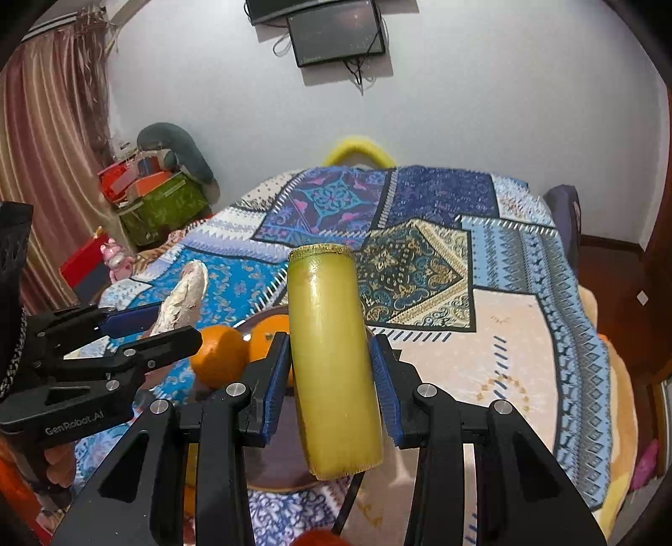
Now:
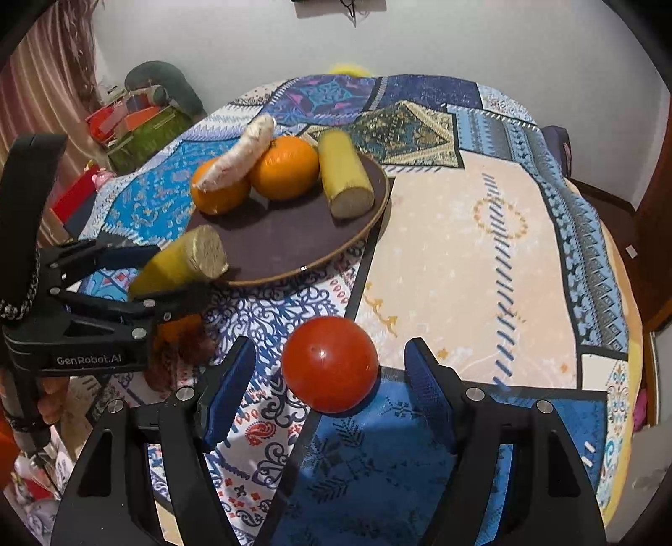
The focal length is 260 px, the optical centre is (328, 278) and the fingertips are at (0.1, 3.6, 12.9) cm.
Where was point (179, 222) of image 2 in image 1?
[183, 381]
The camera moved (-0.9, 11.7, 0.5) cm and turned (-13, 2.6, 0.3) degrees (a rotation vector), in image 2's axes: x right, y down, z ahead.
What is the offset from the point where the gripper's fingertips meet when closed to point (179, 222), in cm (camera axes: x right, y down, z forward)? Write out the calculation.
Same point in image 1: (183, 381)
Lens distortion: too large to triangulate
Estimated depth: about 24.1 cm
Right of the camera: about -15.9 cm
Down from the camera: about -6.0 cm
Offset = (right, down, depth) - fingertips = (-15.9, -6.0, 24.1) - (0.1, 3.6, 12.9) = (-16.0, -9.6, 11.2) cm
If I closed now, would that point be between the fingertips? no
